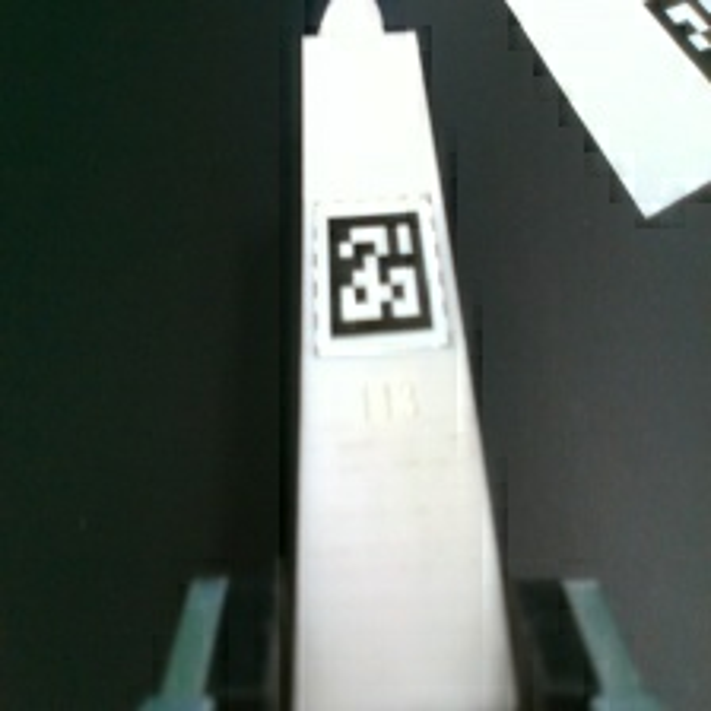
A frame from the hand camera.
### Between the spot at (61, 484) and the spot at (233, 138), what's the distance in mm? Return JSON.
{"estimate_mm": 82}

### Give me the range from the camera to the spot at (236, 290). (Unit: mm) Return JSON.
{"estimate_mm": 142}

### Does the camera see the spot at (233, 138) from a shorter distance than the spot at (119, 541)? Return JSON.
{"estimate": false}

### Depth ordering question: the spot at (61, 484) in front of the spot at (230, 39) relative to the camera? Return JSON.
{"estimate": true}

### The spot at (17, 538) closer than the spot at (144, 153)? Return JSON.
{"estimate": true}

